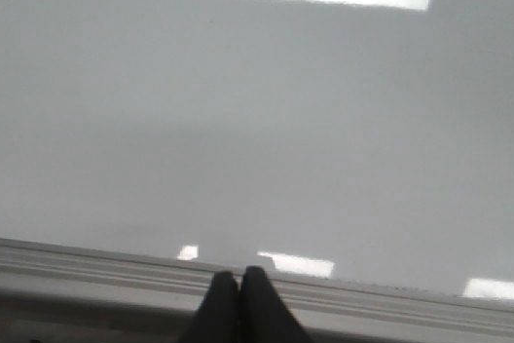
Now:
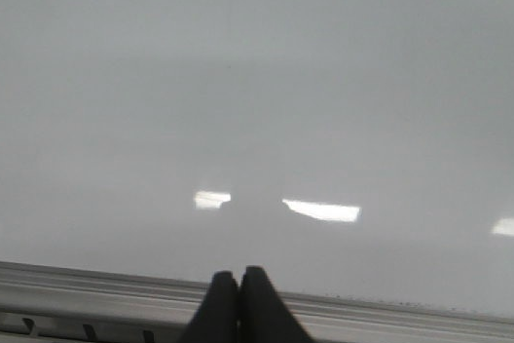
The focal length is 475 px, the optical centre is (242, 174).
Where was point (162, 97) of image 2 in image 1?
[134, 58]
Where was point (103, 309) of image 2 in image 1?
[51, 290]
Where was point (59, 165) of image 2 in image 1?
[12, 126]
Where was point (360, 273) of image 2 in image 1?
[351, 256]
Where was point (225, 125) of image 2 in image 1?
[203, 90]
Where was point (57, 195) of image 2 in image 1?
[7, 161]
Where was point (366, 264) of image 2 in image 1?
[357, 247]
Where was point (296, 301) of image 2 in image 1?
[282, 284]
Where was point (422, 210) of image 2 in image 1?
[417, 191]
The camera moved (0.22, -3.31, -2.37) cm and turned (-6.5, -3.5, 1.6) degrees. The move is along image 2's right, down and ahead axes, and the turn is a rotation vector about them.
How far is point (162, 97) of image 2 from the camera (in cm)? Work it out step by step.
In image 1: (134, 58)
Lens distortion: small
With the camera's turn undone = (134, 58) rotated by (6.5, 3.5, -1.6) degrees = (157, 4)
Shift in y = 4 - 97 = -93 px
Pixels from centre = 4 - 174 = -170 px
Depth = (focal length × move down - pixels from centre × move ahead) / shift = (475 × (-3.31) - (-170) × (-2.37)) / (-93) = (-1572.25 - 402.9) / (-93) = -1975.15 / (-93) = 21.2 cm
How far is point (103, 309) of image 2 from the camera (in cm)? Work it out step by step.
In image 1: (51, 290)
Lens distortion: small
With the camera's turn undone = (51, 290) rotated by (6.5, 3.5, -1.6) degrees = (90, 237)
Shift in y = 237 - 309 = -72 px
Pixels from centre = 237 - 174 = 63 px
Depth = (focal length × move down - pixels from centre × move ahead) / shift = (475 × (-3.31) - 63 × (-2.37)) / (-72) = (-1572.25 - (-149.31)) / (-72) = -1422.94 / (-72) = 19.8 cm
